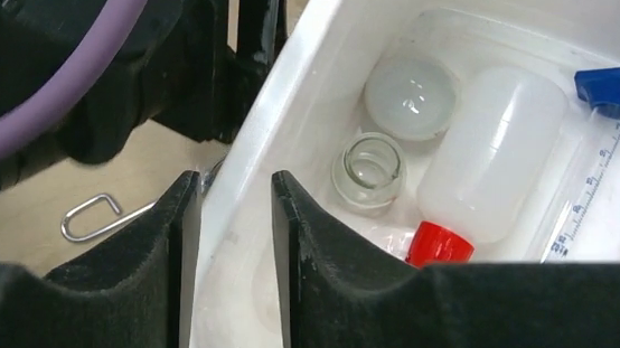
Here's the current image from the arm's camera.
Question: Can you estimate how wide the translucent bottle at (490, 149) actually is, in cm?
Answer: around 6.0 cm

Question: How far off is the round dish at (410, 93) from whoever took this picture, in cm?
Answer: around 34.1 cm

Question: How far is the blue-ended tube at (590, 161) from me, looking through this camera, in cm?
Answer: around 31.5 cm

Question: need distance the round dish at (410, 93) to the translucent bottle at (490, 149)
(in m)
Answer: around 0.068 m

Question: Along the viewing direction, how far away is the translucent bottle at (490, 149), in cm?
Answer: around 29.7 cm

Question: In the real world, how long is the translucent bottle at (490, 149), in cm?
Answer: around 11.4 cm

